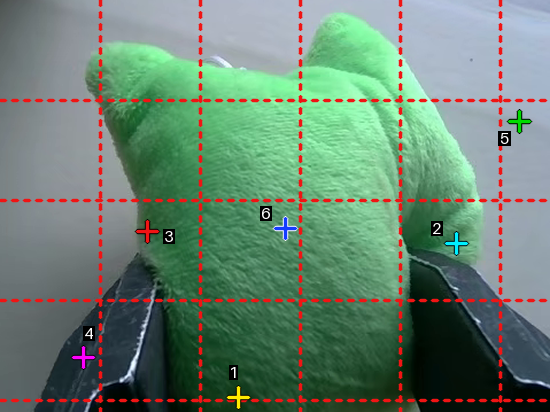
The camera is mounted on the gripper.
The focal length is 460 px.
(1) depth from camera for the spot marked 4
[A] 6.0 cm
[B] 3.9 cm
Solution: A
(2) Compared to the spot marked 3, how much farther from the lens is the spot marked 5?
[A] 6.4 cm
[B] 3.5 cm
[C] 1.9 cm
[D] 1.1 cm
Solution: A
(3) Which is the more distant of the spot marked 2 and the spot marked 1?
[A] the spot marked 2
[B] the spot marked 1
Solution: A
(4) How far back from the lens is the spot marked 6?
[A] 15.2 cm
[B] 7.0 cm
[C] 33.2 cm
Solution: B
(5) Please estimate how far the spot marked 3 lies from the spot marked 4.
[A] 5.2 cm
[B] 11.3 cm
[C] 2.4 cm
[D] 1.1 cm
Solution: C
